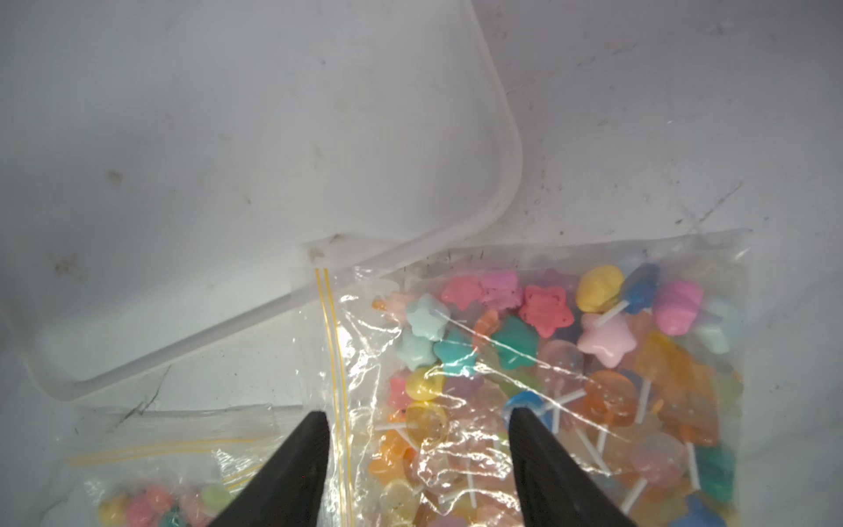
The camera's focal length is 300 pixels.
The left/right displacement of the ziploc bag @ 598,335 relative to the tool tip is 86 millimeters to the right.
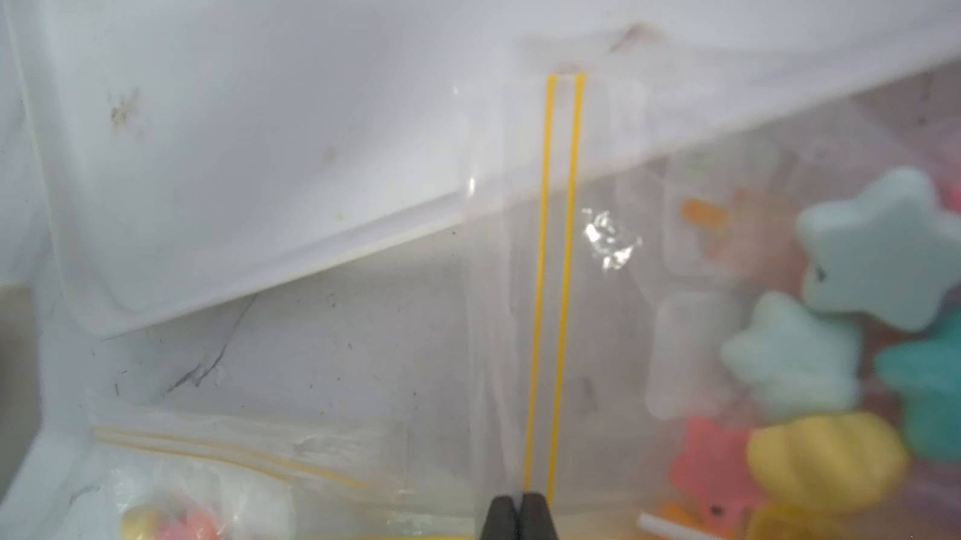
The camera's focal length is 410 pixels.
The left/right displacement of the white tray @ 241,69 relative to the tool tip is 100 millimeters to the left.
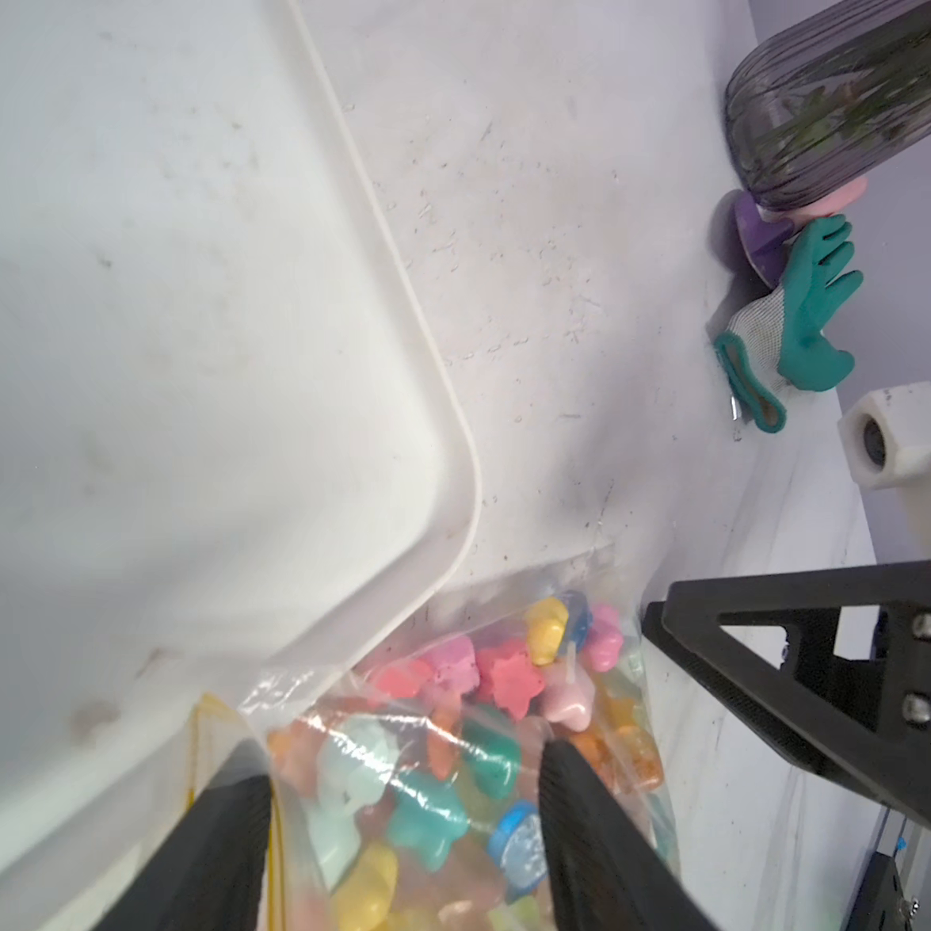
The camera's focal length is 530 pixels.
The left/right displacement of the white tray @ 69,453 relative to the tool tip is 76 millimeters to the left.
